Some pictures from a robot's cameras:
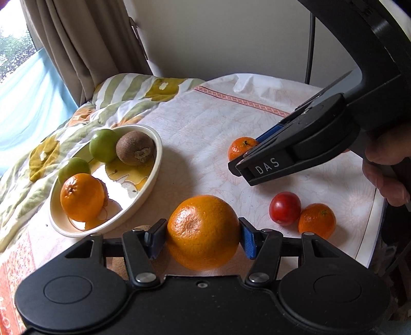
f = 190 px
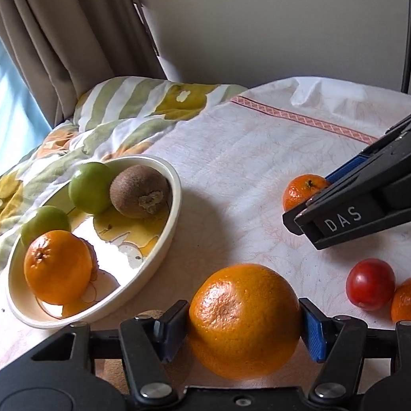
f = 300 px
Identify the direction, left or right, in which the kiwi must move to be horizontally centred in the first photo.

Right.

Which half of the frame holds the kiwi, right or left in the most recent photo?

Left.

